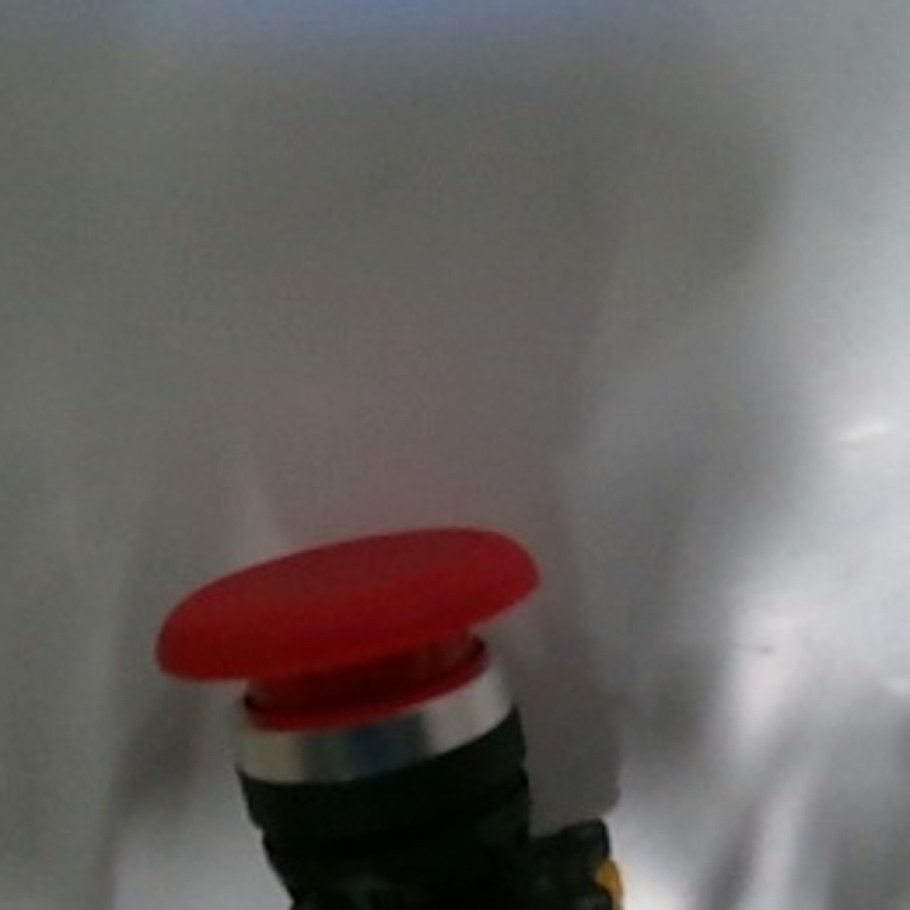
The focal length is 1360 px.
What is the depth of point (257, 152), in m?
0.16
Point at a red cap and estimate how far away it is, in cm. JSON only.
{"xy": [341, 631], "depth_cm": 13.7}
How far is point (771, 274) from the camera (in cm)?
15.9
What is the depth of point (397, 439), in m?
0.16
